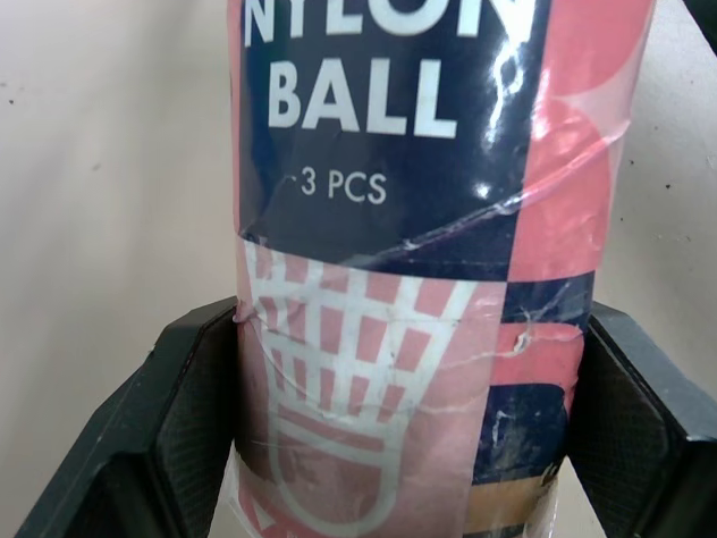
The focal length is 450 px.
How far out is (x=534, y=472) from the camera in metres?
0.068

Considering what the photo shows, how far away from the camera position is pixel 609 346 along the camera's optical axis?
68mm

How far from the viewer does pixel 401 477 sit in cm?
6.3

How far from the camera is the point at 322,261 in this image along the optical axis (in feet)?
0.201

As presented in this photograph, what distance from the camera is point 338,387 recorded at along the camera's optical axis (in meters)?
0.062

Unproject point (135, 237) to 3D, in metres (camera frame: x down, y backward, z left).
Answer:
(-0.011, -0.154, 0.077)

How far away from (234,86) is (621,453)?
0.081 metres

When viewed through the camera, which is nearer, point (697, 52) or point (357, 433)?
point (357, 433)

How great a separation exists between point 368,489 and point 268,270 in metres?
0.035

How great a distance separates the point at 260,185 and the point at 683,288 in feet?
0.477

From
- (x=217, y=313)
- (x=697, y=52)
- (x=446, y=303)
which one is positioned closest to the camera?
(x=446, y=303)

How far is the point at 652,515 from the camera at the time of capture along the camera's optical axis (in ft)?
0.194

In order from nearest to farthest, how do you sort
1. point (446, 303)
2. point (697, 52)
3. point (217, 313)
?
point (446, 303) < point (217, 313) < point (697, 52)

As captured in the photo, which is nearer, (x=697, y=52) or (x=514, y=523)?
(x=514, y=523)

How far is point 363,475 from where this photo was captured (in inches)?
2.51

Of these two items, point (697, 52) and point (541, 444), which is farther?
point (697, 52)

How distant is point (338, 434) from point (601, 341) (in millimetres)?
43

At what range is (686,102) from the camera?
0.194m

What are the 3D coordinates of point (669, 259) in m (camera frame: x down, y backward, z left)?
(-0.003, -0.151, -0.106)

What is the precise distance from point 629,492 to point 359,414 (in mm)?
40

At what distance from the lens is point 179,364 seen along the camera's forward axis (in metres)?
0.066

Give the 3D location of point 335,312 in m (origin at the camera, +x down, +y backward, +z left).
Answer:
(0.006, -0.062, 0.003)

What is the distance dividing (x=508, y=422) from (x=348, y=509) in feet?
0.087
